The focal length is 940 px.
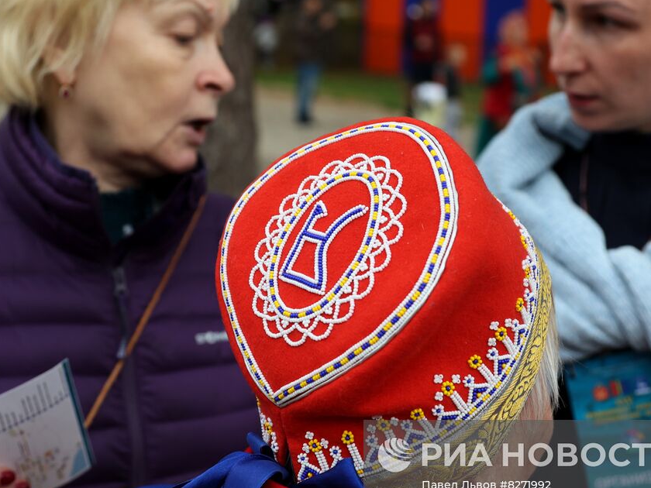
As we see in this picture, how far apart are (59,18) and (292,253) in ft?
3.48

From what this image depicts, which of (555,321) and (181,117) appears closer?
(555,321)

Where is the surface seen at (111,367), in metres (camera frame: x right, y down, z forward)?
(-0.41, 0.23, 1.81)

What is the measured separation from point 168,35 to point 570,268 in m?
0.92

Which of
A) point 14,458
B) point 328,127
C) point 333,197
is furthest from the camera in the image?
point 328,127

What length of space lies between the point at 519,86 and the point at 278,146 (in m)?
4.69

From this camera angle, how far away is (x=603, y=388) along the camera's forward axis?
1.77 m

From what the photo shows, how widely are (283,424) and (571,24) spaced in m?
1.13

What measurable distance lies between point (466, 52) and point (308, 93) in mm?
8888

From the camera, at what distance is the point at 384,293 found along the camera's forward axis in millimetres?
966

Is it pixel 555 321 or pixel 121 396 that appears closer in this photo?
pixel 555 321

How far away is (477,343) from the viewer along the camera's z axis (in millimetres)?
1009

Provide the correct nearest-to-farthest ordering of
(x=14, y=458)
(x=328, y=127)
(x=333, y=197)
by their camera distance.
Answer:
(x=333, y=197) → (x=14, y=458) → (x=328, y=127)

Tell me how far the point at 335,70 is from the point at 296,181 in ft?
77.6

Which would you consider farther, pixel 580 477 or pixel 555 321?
pixel 580 477

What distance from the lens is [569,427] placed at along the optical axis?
1.76 metres

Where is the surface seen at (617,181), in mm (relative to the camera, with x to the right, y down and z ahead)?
(615, -131, 1948)

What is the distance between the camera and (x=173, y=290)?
6.17ft

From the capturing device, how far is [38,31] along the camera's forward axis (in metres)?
1.87

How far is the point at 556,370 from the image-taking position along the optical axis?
1.17m

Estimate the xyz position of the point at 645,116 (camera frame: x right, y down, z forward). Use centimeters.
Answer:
(64, -26, 186)

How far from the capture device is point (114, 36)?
186 centimetres

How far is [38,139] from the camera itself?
1.85 m
